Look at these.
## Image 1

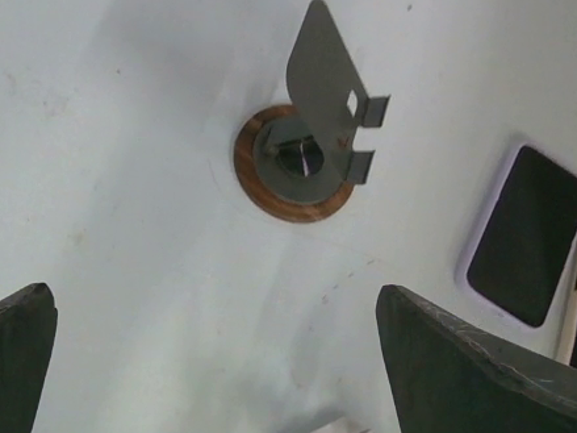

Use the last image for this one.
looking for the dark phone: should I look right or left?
right
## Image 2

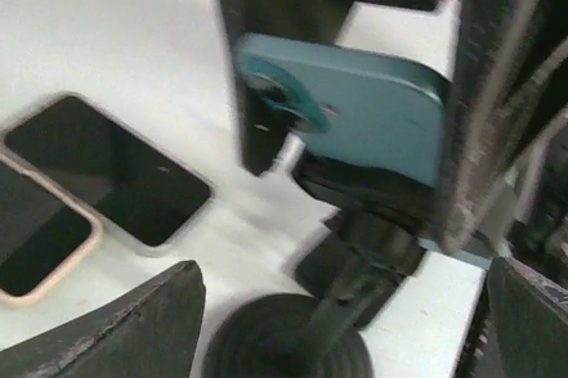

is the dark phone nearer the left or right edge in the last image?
left
